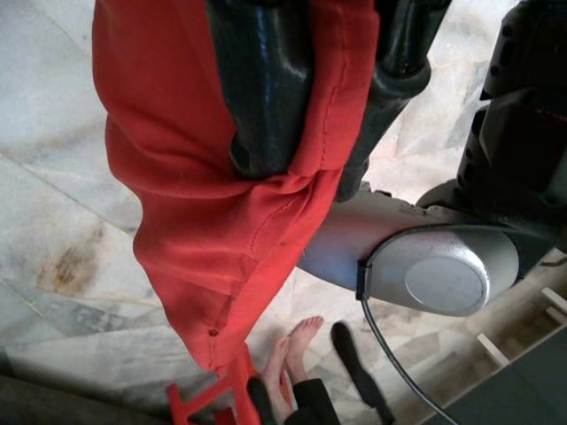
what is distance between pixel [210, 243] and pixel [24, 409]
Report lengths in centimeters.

111 cm

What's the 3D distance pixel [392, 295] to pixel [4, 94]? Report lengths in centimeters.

79 cm

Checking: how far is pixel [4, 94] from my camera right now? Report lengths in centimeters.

66 cm

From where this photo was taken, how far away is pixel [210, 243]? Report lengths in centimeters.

10 cm

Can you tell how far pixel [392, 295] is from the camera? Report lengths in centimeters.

27 cm

